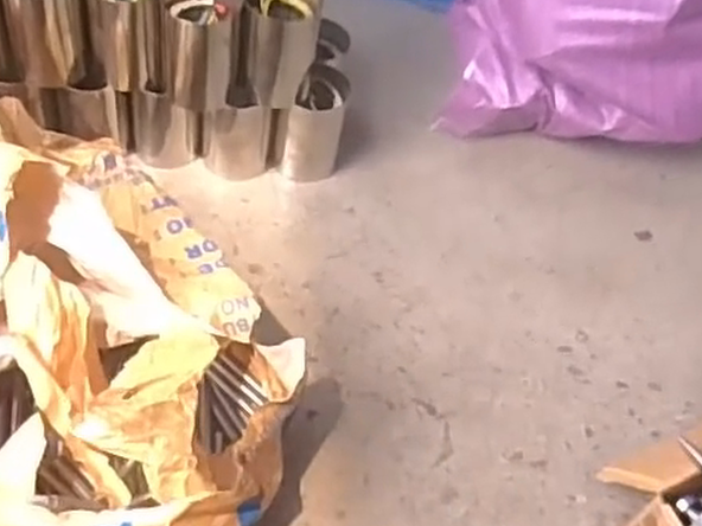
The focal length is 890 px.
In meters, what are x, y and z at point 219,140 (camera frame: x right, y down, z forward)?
(-0.166, -0.156, 1.119)

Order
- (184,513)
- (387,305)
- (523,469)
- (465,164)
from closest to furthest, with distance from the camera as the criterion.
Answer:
(184,513) → (523,469) → (387,305) → (465,164)

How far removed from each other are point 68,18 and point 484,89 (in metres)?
0.542

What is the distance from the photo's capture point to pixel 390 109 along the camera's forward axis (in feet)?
4.203

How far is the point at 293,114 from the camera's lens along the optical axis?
110.0 cm

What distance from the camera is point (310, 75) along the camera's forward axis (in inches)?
42.92

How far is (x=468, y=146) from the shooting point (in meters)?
1.245

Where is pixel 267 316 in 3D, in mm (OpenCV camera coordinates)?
(-96, 62, 1020)

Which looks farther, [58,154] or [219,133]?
[219,133]

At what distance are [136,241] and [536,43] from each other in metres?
0.550

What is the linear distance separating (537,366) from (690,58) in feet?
1.396

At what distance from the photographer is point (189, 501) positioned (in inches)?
28.02

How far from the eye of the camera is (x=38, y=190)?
0.778 metres

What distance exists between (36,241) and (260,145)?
400 mm

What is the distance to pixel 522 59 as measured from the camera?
3.841 feet

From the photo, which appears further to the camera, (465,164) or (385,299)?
(465,164)

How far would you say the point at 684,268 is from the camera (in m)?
1.155

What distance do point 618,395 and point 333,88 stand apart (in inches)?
19.57

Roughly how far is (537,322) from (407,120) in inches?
14.25

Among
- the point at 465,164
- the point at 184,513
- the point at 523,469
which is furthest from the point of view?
the point at 465,164

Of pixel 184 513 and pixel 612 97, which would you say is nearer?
pixel 184 513

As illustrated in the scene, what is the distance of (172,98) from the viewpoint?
41.99 inches

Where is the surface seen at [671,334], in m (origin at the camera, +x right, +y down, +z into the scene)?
(0.385, 0.086, 1.096)
